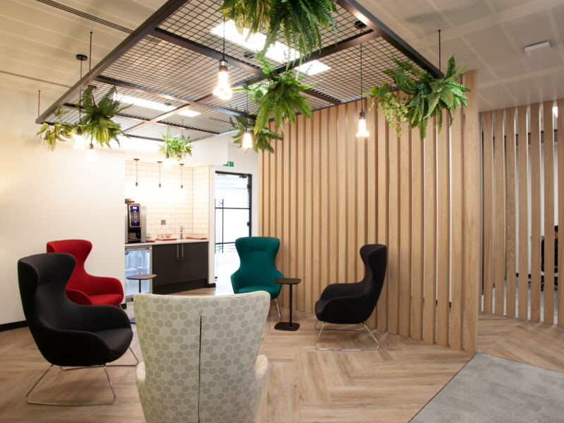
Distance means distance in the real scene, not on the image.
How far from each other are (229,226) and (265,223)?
4.05 meters

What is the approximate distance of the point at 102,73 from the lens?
429 centimetres

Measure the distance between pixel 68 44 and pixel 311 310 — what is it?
15.5ft

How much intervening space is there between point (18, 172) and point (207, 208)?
12.5ft

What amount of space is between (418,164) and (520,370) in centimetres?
249

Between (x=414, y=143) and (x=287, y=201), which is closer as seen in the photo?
(x=414, y=143)

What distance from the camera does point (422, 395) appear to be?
10.5 feet

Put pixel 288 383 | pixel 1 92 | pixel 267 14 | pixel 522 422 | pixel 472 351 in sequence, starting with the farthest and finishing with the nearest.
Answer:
pixel 1 92
pixel 472 351
pixel 288 383
pixel 522 422
pixel 267 14

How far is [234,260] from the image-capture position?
35.3 ft

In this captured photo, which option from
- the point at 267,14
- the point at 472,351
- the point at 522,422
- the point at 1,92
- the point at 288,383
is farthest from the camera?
the point at 1,92

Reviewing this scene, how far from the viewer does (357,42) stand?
3.02m

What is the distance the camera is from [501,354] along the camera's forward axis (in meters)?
4.18

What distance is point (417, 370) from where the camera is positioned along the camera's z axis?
3704 mm

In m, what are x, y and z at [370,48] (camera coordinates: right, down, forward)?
(0.86, -1.59, 3.56)

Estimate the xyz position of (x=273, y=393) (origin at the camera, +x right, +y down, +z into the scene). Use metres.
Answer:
(-0.08, 1.65, 3.25)

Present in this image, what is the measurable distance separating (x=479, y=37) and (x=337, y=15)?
161 centimetres

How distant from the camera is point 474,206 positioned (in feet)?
13.6

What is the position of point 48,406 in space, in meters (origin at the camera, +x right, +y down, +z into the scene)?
(-1.96, 1.64, 2.99)

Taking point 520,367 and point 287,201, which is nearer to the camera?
point 520,367

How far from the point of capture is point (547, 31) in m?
3.46

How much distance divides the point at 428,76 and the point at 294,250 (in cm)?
340

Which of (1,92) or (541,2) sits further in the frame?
(1,92)

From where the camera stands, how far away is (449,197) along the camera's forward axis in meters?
4.38
